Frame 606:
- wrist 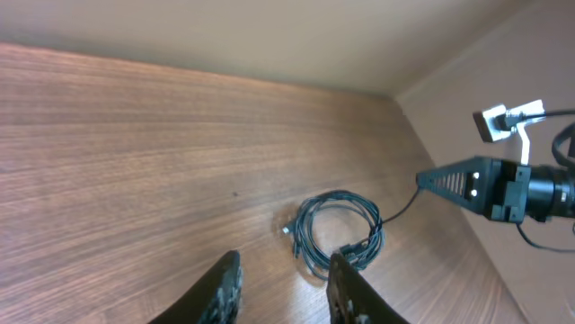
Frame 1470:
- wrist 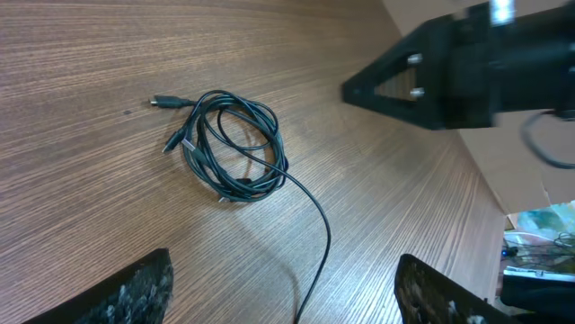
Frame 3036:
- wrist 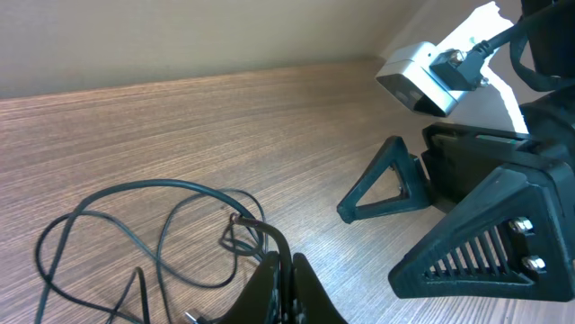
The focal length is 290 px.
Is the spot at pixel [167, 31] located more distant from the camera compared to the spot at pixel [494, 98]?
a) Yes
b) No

a

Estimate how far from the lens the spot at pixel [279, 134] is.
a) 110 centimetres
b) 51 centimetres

b

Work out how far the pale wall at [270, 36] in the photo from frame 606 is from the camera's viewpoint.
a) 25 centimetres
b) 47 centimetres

b

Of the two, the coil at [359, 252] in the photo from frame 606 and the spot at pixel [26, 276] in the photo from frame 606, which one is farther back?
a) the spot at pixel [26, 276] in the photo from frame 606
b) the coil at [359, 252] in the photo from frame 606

b

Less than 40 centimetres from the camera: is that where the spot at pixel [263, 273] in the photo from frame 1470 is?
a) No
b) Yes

b

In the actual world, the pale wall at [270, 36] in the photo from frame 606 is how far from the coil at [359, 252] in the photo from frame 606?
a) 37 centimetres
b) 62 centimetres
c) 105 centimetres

a

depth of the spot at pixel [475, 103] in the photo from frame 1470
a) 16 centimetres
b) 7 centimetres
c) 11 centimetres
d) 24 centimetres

a

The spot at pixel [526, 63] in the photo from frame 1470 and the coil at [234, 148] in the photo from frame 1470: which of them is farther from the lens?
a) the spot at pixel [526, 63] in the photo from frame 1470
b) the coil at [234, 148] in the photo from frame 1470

b

